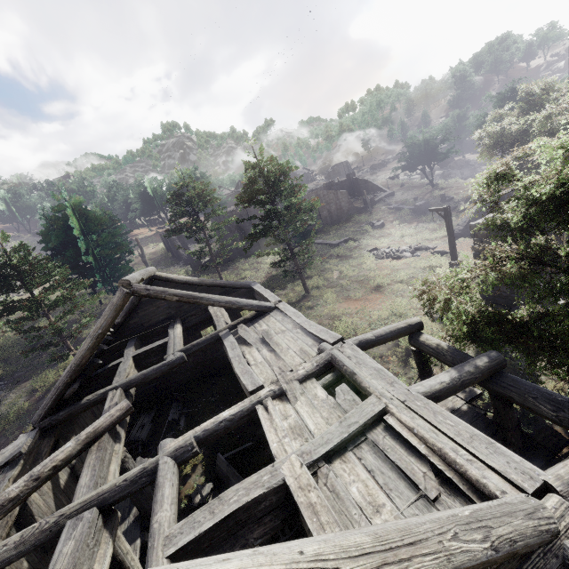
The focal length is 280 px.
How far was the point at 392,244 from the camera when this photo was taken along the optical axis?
29594 millimetres

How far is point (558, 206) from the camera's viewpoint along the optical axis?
18.9ft

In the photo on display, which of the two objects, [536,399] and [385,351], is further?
[385,351]

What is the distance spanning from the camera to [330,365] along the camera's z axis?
282 inches

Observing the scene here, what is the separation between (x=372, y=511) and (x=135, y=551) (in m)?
7.30

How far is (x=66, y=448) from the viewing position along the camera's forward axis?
6.88 metres

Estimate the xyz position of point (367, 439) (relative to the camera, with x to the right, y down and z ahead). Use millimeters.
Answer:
(1466, 2735, 5016)

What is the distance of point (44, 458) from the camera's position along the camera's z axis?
8.44 m

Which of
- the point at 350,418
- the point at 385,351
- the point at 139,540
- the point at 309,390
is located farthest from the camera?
the point at 385,351

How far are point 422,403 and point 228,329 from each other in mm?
7689

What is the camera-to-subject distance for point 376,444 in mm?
4812

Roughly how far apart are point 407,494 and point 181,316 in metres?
12.9

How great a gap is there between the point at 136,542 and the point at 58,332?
1365 centimetres

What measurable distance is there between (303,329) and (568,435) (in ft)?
29.0

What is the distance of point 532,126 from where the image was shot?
2038cm

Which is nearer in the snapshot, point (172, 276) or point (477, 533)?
point (477, 533)

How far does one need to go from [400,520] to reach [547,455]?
6.38 m

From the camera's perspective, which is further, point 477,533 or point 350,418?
point 350,418

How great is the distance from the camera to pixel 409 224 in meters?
36.9

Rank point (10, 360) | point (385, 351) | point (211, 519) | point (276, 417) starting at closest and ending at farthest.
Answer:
point (211, 519) < point (276, 417) < point (385, 351) < point (10, 360)

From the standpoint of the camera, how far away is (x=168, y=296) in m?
9.92

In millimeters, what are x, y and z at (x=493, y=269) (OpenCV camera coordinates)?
(5045, -353, 6855)

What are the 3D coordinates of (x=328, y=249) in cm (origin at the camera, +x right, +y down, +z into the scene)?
(521, -416, 3369)
